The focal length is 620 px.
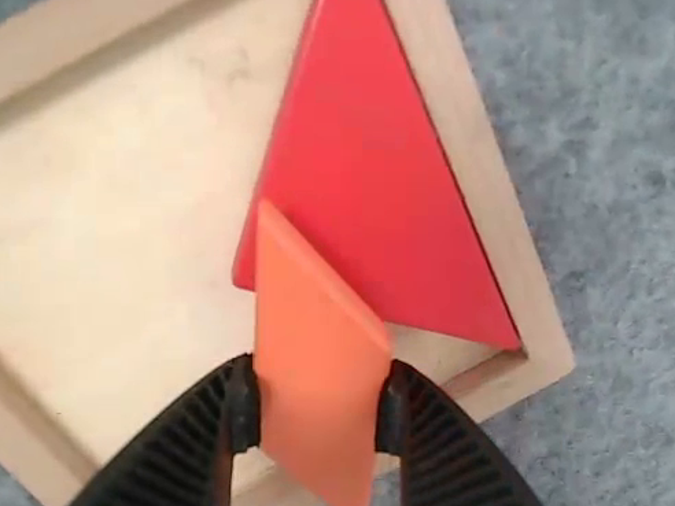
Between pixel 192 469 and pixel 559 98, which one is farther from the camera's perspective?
pixel 559 98

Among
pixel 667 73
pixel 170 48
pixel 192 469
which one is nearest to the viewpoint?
pixel 192 469

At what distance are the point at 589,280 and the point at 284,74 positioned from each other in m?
0.095

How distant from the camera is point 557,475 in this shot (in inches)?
7.46

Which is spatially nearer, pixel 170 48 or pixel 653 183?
pixel 170 48

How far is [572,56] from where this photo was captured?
140 millimetres

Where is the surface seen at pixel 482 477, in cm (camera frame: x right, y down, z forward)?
(2.1, 3.3, 9.1)

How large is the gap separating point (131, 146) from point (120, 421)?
65 millimetres

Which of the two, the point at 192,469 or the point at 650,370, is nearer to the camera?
the point at 192,469

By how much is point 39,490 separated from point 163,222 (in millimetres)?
71

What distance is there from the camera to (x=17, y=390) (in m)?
0.135

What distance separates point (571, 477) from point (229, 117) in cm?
15.0

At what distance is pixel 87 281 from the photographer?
0.130 metres

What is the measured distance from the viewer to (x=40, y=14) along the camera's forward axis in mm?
107

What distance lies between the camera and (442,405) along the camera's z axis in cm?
10.7

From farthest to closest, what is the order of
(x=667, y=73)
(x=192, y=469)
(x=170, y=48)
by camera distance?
1. (x=667, y=73)
2. (x=170, y=48)
3. (x=192, y=469)

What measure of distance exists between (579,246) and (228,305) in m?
0.089

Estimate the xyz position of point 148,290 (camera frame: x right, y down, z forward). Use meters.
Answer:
(-0.041, 0.008, 0.134)

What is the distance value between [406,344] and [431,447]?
0.059 metres

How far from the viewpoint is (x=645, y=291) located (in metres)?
0.170

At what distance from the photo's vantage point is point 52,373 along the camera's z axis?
13.6cm

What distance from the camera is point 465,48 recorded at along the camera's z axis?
0.134 m

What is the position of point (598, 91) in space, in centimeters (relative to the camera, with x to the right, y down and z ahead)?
(6.0, -3.7, 14.5)
